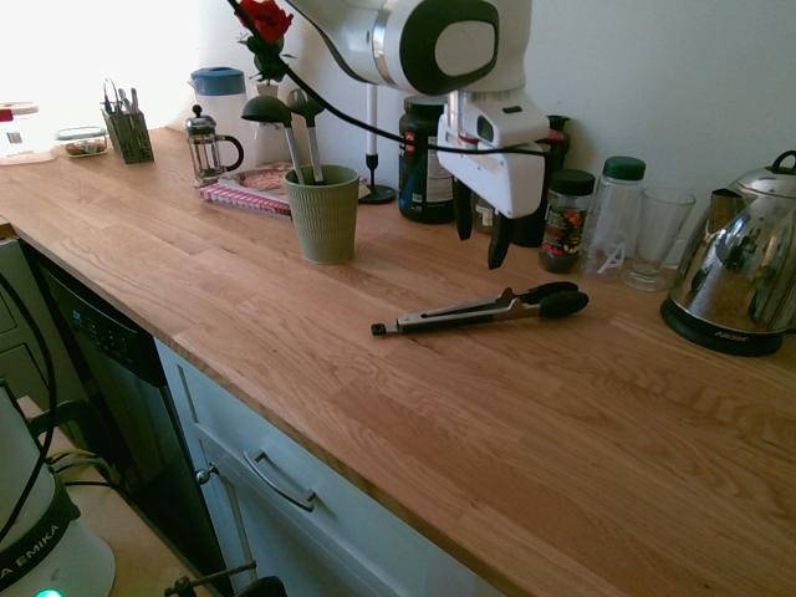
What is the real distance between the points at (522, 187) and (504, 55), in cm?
13.3
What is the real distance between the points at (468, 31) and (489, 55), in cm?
3.6
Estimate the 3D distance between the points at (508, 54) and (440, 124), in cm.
15.8
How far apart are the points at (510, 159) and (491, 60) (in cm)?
9.6
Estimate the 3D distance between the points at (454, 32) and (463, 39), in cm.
1.2
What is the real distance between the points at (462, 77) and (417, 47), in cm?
5.4
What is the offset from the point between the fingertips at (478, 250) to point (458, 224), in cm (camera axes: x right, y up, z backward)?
-2.6, 3.8, -1.5
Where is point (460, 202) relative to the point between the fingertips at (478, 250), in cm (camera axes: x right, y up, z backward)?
-2.5, 6.6, 0.4
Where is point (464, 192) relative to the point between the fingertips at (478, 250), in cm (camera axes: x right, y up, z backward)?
-2.0, 7.8, 1.1
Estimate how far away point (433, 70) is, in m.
0.445
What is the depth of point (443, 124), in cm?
63.7
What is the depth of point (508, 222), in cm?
58.9
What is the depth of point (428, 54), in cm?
43.5
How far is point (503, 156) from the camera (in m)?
0.507
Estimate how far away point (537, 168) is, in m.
0.518
